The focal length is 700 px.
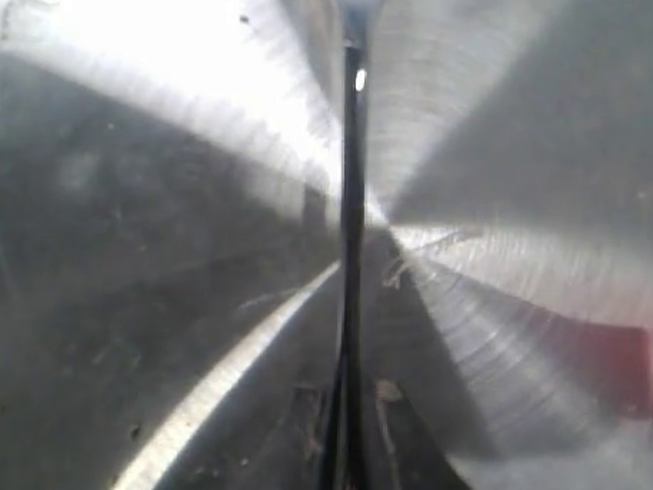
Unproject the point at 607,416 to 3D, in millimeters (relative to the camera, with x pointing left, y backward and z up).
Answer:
(-56, -138, -34)

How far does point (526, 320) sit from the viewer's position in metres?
0.134

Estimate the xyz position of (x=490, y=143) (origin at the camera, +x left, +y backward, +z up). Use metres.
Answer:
(-0.030, -0.128, 0.019)

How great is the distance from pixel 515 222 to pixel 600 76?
30 millimetres

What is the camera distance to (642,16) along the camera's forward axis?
0.403ft

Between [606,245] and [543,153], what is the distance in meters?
0.021

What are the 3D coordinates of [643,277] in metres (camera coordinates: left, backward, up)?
(-0.060, -0.133, -0.006)

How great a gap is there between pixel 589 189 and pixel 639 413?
0.046 metres

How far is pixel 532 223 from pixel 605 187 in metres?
0.015

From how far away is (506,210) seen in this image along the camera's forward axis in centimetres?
13.0

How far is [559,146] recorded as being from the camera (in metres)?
0.128

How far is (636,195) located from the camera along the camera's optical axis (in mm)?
129

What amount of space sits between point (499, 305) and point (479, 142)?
1.23 inches

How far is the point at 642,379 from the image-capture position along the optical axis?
13.6cm

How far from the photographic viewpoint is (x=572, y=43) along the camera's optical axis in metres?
0.124

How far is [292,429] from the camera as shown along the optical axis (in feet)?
0.323

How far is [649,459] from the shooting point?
0.140 metres
